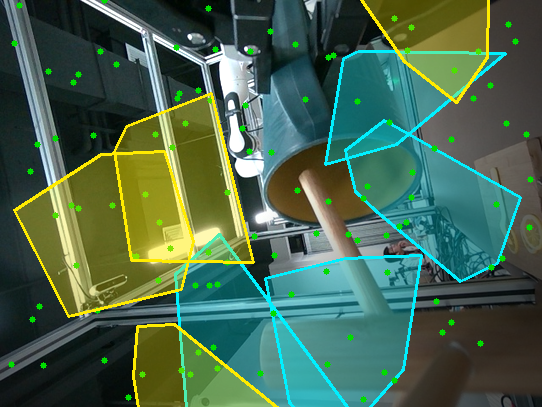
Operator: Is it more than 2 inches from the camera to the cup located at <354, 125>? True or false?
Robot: True.
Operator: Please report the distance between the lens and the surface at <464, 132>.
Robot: 36.6 inches.
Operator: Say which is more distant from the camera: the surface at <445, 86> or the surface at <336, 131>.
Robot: The surface at <445, 86>.
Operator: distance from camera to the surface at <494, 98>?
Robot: 25.6 inches.
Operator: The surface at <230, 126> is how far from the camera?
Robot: 51.1 inches.
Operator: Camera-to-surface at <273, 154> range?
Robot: 5.2 inches.
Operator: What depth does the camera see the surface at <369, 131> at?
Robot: 4.9 inches.
